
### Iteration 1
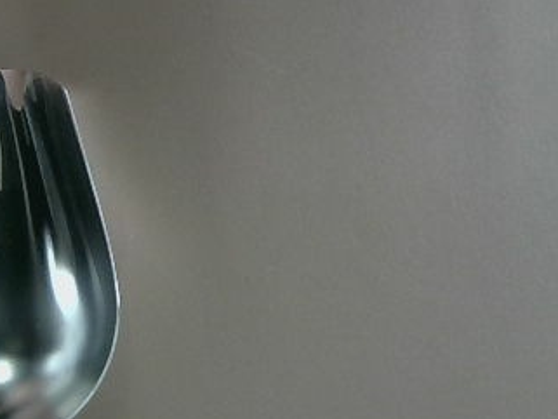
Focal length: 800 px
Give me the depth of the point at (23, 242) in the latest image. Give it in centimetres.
30.4cm

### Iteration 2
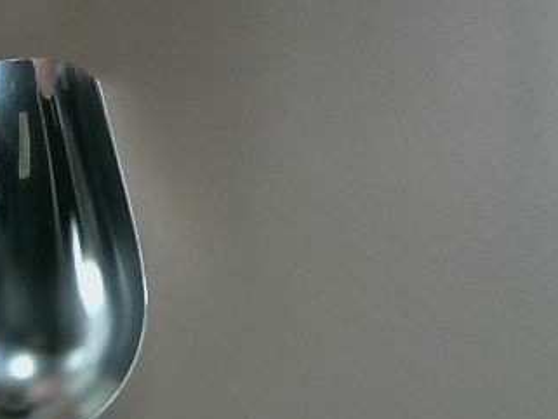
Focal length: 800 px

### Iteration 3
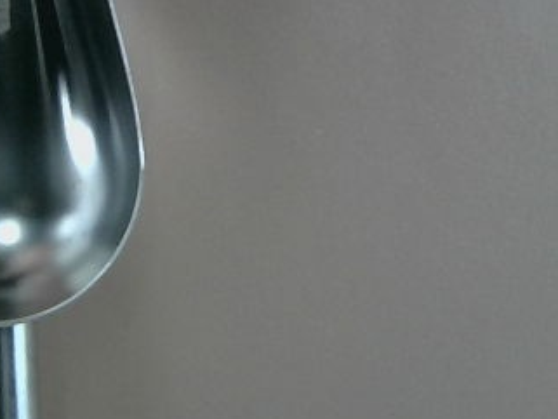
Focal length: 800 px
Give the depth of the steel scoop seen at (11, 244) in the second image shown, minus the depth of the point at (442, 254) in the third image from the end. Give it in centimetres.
-4.7cm
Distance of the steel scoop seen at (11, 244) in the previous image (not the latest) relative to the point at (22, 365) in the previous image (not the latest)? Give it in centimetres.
4.4cm
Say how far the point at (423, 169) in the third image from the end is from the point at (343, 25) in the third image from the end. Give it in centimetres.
6.9cm
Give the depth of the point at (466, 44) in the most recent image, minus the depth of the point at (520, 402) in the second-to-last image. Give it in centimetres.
-6.7cm
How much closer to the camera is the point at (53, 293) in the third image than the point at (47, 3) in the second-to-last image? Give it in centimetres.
5.8cm
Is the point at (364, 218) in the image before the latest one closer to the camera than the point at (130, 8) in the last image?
no
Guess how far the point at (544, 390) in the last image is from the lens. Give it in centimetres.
31.0cm
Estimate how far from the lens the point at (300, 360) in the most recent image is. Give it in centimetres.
30.3cm
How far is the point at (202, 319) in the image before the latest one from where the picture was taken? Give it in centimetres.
33.0cm
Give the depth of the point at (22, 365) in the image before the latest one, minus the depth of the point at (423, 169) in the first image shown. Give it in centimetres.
-4.5cm
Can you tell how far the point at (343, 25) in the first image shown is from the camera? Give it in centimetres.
33.3cm
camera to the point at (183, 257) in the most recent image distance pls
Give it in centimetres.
29.1cm
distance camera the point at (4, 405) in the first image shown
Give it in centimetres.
29.9cm
